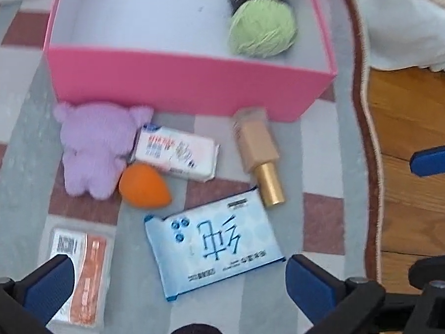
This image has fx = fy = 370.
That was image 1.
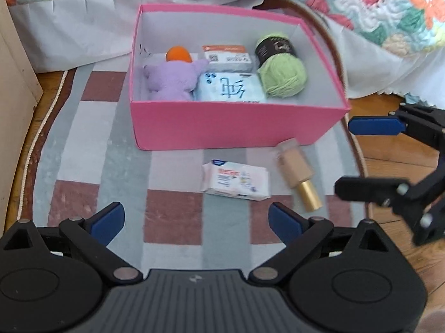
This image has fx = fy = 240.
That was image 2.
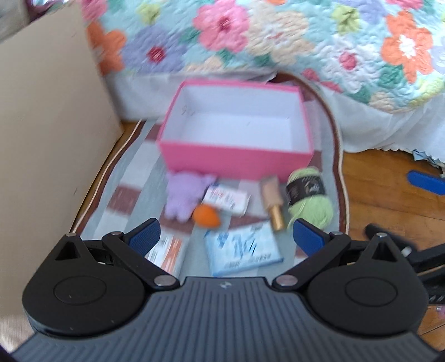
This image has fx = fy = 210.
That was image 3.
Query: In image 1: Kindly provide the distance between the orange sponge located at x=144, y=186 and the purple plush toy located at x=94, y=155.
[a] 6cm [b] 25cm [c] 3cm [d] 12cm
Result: a
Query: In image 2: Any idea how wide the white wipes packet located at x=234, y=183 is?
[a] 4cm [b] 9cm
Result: a
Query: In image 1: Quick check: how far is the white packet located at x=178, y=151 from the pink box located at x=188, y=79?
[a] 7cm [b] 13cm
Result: a
